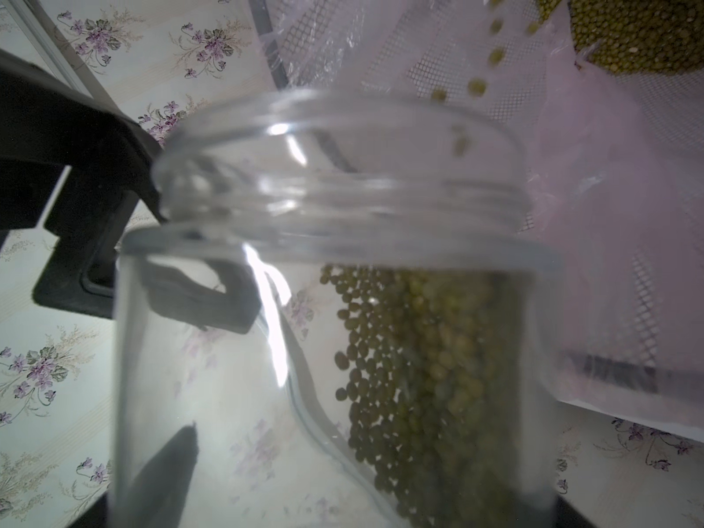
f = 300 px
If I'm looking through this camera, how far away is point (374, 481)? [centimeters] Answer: around 9.1 centimeters
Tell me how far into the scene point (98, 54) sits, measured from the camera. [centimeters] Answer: around 54.1 centimeters
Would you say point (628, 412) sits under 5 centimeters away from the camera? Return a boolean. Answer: false
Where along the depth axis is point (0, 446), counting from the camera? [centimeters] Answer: around 44.2 centimeters
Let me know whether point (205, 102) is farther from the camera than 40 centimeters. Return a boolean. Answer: true
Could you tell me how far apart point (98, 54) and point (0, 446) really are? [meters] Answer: around 0.667 meters
